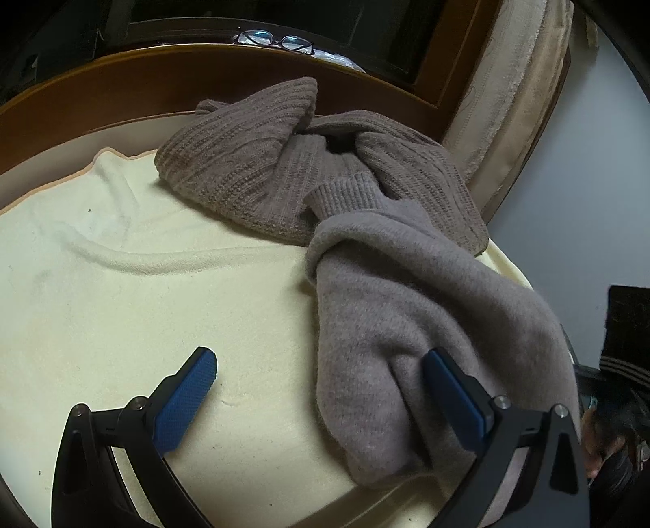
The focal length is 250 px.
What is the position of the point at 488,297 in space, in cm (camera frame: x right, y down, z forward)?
(7.9, 1.0, 9.8)

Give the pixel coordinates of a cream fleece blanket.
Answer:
(122,292)

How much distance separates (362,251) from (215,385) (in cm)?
10.2

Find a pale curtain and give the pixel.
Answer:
[512, 102]

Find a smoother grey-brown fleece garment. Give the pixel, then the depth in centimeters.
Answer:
[406, 308], 11.0 centimeters

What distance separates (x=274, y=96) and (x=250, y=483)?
12.09 inches

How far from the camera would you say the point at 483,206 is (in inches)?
22.66

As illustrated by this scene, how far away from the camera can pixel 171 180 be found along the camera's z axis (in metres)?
0.195

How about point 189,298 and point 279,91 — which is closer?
point 189,298

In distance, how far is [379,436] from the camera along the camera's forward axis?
0.089m

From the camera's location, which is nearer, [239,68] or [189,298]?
[189,298]

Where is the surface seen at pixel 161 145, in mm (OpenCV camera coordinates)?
(-220, -180, 260)

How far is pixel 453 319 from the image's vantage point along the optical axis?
0.355 feet

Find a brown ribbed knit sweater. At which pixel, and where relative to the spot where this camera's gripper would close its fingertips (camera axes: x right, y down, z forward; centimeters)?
(251, 170), offset (-5.4, -11.8, 5.2)

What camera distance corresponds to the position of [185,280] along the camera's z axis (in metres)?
0.146

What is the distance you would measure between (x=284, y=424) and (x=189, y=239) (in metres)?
0.153

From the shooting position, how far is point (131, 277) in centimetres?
13.7

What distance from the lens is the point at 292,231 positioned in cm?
19.1

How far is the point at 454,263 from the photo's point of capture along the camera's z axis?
0.345 feet

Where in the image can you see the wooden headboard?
(122, 94)

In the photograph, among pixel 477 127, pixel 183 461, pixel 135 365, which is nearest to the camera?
pixel 183 461

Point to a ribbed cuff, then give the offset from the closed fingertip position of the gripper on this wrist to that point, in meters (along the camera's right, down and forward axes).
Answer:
(345,195), offset (0.016, -0.086, 0.025)

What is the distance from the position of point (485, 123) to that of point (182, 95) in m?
0.606
